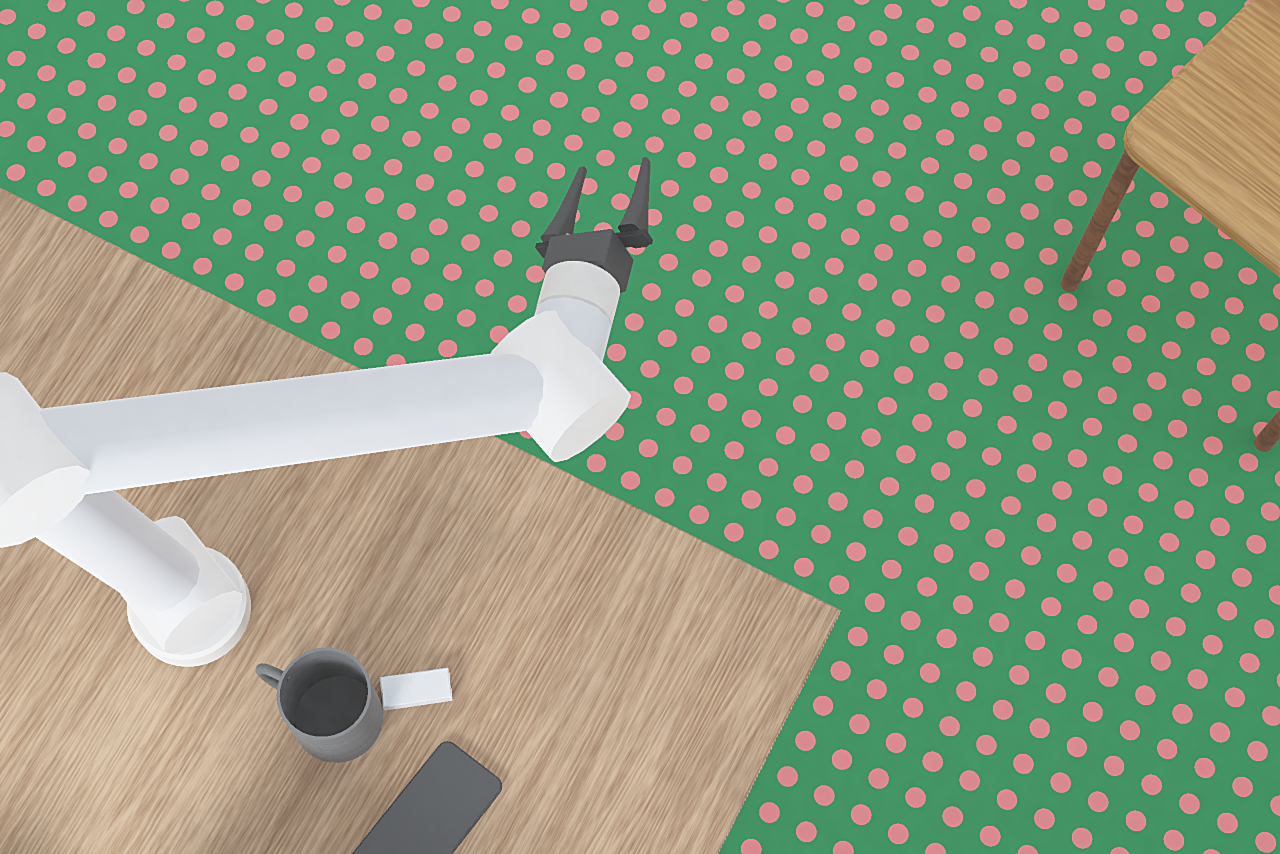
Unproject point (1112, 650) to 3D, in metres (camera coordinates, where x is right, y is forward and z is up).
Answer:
(0.686, 2.924, -0.324)

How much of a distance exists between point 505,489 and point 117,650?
1.369 ft

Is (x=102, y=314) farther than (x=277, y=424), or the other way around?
(x=102, y=314)

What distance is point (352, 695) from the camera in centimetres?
198.2

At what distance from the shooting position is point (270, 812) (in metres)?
1.944

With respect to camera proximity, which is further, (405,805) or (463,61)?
(463,61)

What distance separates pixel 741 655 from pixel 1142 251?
4.688 feet

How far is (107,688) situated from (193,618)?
16.2 centimetres

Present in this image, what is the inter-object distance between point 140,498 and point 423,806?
436mm

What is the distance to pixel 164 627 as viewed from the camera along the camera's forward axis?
1.883m

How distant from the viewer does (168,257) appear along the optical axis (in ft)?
10.266

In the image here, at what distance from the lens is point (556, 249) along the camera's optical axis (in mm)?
1804

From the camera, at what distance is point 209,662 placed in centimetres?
199.2

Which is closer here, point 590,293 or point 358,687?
point 590,293

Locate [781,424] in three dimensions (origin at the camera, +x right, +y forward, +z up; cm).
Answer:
(21.4, 304.3, 0.4)

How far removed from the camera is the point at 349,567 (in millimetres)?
2033

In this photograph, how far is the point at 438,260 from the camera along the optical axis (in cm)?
313.3
